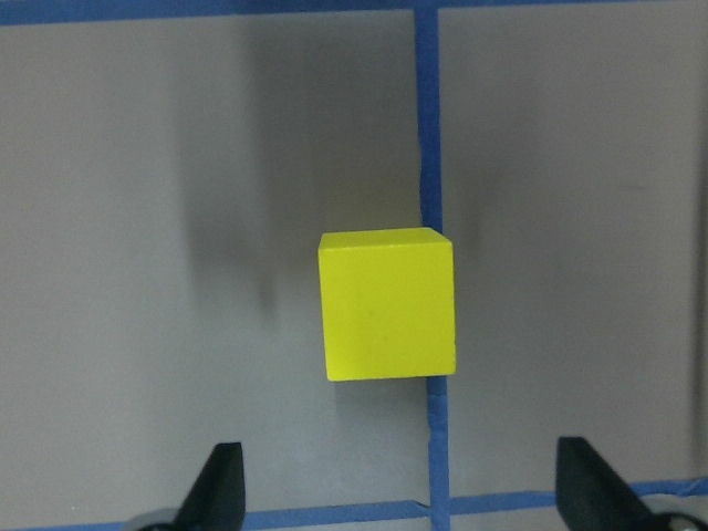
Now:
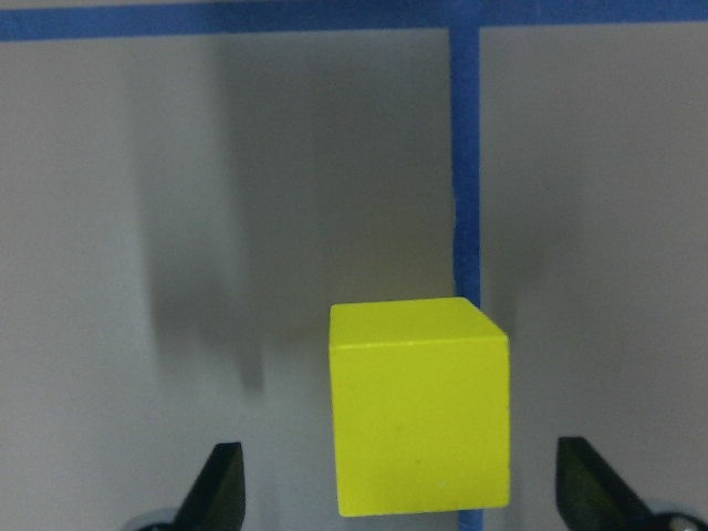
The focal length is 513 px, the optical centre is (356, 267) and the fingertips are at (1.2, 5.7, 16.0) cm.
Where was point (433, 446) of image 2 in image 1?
[396, 326]
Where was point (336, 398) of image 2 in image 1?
[323, 289]
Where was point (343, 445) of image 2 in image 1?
[330, 325]
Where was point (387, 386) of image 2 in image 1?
[361, 279]
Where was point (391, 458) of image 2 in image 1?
[365, 335]
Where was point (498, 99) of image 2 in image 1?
[453, 65]
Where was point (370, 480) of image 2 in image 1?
[350, 352]
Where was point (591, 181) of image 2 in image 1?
[529, 132]
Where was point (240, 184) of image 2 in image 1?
[255, 136]
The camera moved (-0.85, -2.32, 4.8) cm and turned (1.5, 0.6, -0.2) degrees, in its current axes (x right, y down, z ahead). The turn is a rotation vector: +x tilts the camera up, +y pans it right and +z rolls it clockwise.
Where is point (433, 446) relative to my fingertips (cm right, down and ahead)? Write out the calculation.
In image 1: (396, 326)
Lens distortion: small
With the camera's turn undone = (396, 326) rotated by (-1.5, -0.6, 0.2) degrees = (390, 340)
Parallax in y = 340 - 446 = -106 px
Pixels from centre = 340 - 267 = 73 px
Depth = (focal length * move down - pixels from centre * move ahead) / parallax = (513 * (-2.32) - 73 * 4.8) / (-106) = (-1190.16 - 350.4) / (-106) = -1540.56 / (-106) = 14.5 cm
Right of the camera = (x - centre x) * depth / focal length = (433 - 356) * 14.5 / 513 = 2.2 cm
Down from the camera = (y - centre y) * depth / focal length = (446 - 267) * 14.5 / 513 = 5.1 cm
Offset = (right, down, depth) - fingertips = (2.2, 5.1, 14.5) - (1.2, 5.7, 16.0) = (1.0, -0.6, -1.5) cm
Would the fingertips close on that exact spot? yes
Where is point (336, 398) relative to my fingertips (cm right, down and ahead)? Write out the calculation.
In image 1: (323, 289)
Lens distortion: small
With the camera's turn undone = (323, 289) rotated by (-1.5, -0.6, 0.2) degrees = (317, 302)
Parallax in y = 302 - 398 = -96 px
Pixels from centre = 302 - 267 = 35 px
Depth = (focal length * move down - pixels from centre * move ahead) / parallax = (513 * (-2.32) - 35 * 4.8) / (-96) = (-1190.16 - 168) / (-96) = -1358.16 / (-96) = 14.1 cm
Right of the camera = (x - centre x) * depth / focal length = (336 - 356) * 14.1 / 513 = -0.5 cm
Down from the camera = (y - centre y) * depth / focal length = (398 - 267) * 14.1 / 513 = 3.6 cm
Offset = (right, down, depth) - fingertips = (-0.5, 3.6, 14.1) - (1.2, 5.7, 16.0) = (-1.7, -2.1, -1.9) cm
Would the fingertips close on that exact spot? no
